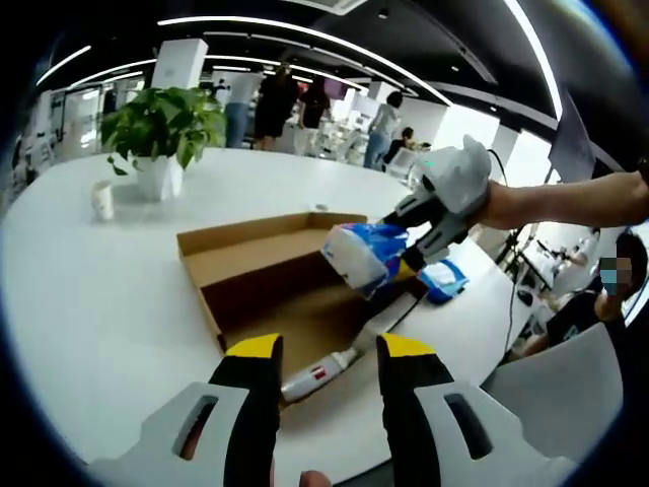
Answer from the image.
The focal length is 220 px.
the box floor @ x=269, y=312 depth estimate: 30 cm
relative depth the spot at x=300, y=132 wrt the brown shoe box @ x=266, y=286: 244 cm
the spot at x=240, y=311 camera distance: 27 cm
the spot at x=459, y=92 compared to the spot at x=446, y=131, nearer: the spot at x=459, y=92
viewer distance to the spot at x=417, y=74: 385 cm
3D distance between the box floor @ x=269, y=312 and the brown shoe box @ x=266, y=286: 5 cm
the spot at x=192, y=163 depth estimate: 66 cm
